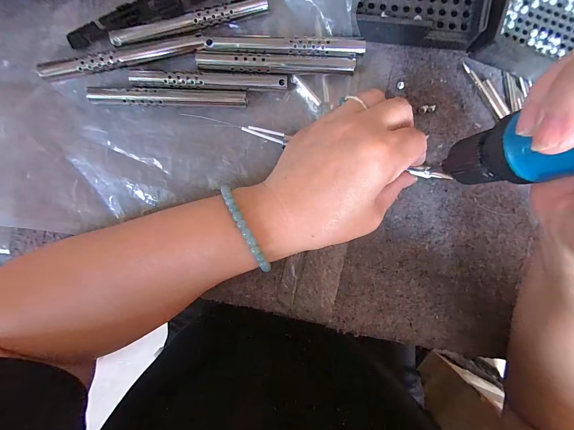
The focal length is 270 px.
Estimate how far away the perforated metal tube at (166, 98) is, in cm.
19.0
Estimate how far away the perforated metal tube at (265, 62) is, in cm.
18.6
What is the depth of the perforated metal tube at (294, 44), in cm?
18.3
